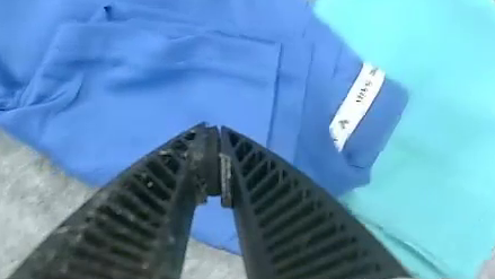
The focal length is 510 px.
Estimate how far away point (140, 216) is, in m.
0.10
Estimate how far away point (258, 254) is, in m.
0.09
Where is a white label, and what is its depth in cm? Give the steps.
Position in the image: (358, 105)
Edges: (334, 144), (376, 67)
Size in the image = √((376 − 334)² + (144 − 67)²) = 88 px
Physical size ≈ 4.0 cm
Distance = focal length × physical size / size in the image = 510 × 4.0 / 88 = 23.2 cm
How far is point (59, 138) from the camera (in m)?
0.22
